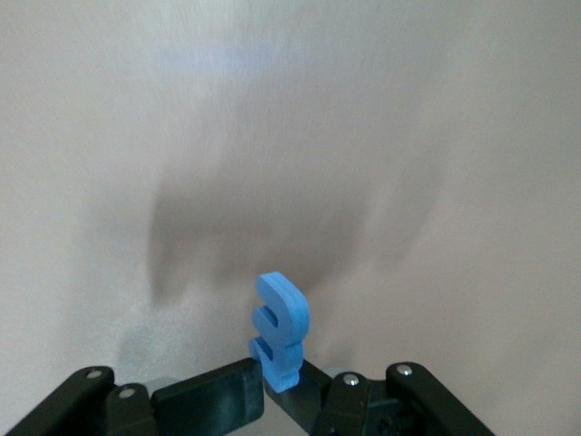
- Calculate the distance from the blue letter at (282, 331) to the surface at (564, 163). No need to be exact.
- 183 mm.
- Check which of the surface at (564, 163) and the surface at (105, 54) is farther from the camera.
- The surface at (564, 163).
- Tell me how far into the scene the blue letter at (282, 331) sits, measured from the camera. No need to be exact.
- 124 mm.
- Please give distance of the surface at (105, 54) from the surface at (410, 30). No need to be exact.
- 136 mm.
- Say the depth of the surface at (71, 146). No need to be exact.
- 150 mm.
